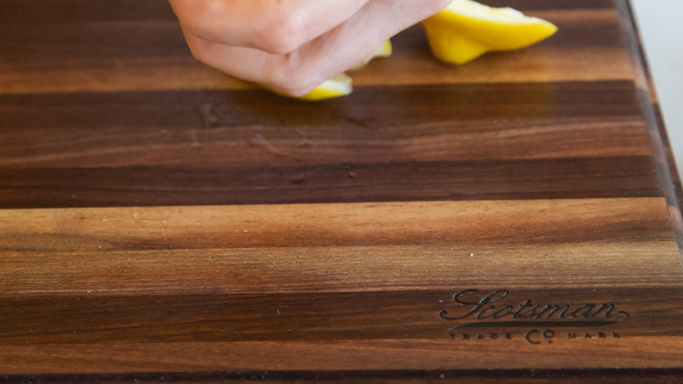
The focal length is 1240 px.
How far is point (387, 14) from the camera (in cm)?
40.2
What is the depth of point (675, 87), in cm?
52.7
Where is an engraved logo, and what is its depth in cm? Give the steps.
Position in the image: (527, 317)
Edges: (439, 315), (624, 321)
Span in the image = √((624 − 439)² + (321 − 315)²) = 185 px
True span ≈ 5.8 cm
Depth = focal length × true span ÷ span in the image = 1240 × 5.8 ÷ 185 = 38.9 cm
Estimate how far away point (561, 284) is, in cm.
40.1
